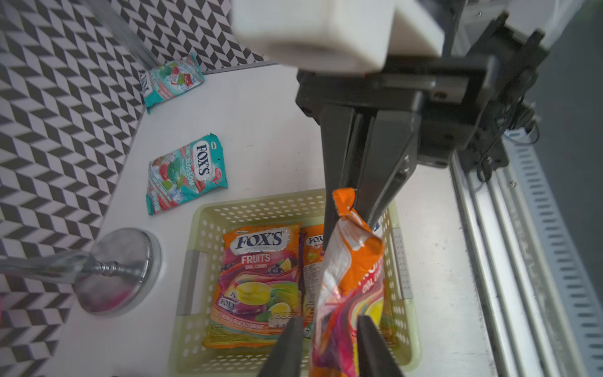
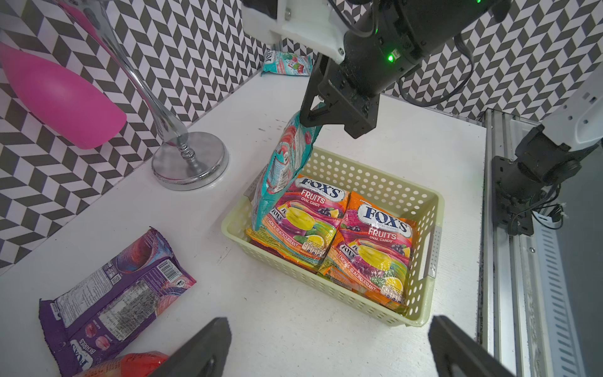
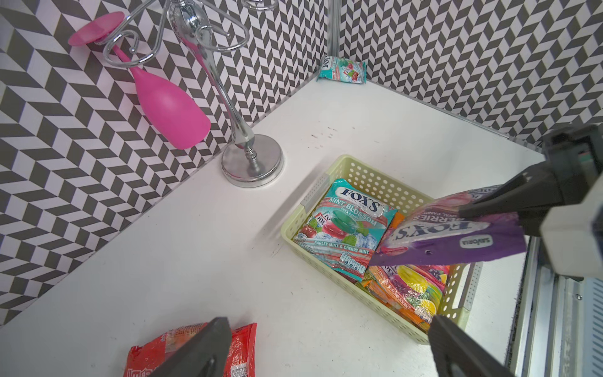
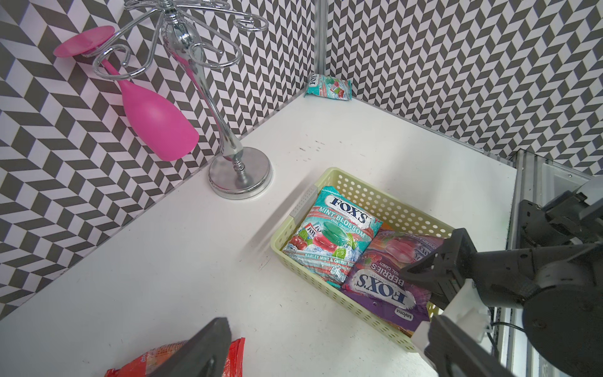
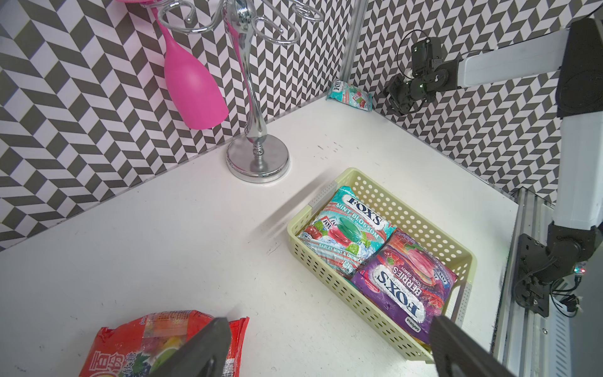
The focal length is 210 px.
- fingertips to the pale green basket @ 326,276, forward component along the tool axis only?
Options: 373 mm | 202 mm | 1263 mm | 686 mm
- 202 mm
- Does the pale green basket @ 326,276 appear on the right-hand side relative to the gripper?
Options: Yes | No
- Yes
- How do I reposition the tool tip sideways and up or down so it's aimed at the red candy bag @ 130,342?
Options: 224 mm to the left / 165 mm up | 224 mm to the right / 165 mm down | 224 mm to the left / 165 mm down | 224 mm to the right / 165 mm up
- 224 mm to the left / 165 mm down
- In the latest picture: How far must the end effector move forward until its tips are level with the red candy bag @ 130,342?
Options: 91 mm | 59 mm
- 91 mm
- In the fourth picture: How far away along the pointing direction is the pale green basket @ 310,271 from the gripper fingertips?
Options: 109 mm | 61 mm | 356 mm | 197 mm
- 197 mm
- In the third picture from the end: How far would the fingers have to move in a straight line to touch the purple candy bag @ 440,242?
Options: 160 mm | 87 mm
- 160 mm
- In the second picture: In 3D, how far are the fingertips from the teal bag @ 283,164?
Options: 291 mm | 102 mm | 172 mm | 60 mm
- 172 mm
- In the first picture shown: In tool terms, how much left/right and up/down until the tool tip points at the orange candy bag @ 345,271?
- 13 mm to the right / 17 mm up
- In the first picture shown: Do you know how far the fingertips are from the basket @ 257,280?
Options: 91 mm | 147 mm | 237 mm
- 237 mm
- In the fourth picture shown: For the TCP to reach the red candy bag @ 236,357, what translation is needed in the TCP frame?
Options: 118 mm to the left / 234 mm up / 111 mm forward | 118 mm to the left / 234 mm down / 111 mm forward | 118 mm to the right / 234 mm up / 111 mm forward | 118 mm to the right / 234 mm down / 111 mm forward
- 118 mm to the left / 234 mm down / 111 mm forward
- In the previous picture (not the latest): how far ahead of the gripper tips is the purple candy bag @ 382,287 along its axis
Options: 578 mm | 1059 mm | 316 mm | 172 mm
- 172 mm
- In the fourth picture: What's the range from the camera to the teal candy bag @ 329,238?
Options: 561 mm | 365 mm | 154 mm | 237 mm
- 365 mm
